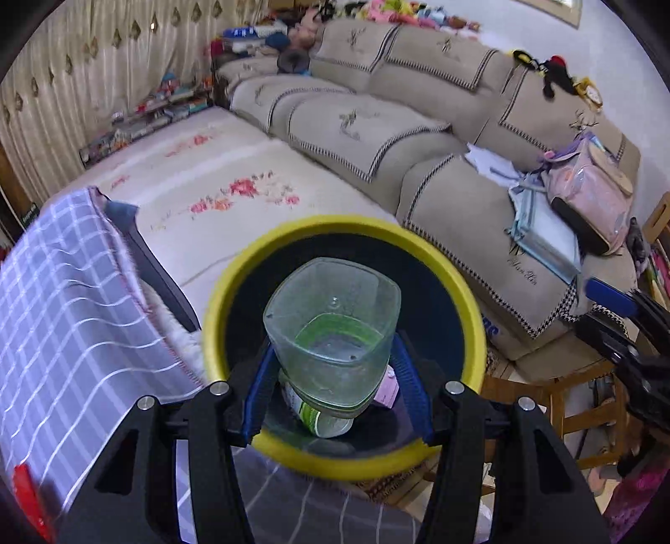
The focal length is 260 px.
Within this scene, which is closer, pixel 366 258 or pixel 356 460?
pixel 356 460

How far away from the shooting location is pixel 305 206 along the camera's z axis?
951 mm

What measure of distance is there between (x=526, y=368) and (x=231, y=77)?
235.5 cm

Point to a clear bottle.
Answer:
(333,331)

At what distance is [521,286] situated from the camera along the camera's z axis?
0.592m

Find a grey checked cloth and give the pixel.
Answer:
(63, 318)

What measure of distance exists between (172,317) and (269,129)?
1.346 m

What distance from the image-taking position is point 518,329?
2.175 feet

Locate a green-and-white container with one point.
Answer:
[318, 419]

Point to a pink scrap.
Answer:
(387, 391)

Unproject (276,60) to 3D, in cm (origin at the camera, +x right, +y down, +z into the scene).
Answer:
(-40.8, -155.1, 133.9)

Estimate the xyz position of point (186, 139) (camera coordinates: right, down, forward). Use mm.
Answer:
(-945, -887, 1298)

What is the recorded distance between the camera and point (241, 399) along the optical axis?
7.1 cm

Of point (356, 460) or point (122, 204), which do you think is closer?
point (356, 460)

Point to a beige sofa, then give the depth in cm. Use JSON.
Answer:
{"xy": [419, 138], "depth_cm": 81.2}

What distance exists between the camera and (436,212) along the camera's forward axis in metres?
0.730

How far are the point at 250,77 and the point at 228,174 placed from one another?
2.877 ft

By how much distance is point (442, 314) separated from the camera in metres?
0.237

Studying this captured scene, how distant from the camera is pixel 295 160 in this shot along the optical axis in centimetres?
114.1

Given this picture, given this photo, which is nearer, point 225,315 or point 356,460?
point 356,460

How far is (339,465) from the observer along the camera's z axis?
0.133m

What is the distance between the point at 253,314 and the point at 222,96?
82.21 inches

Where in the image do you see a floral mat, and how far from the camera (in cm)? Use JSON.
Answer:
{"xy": [235, 188], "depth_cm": 100.2}
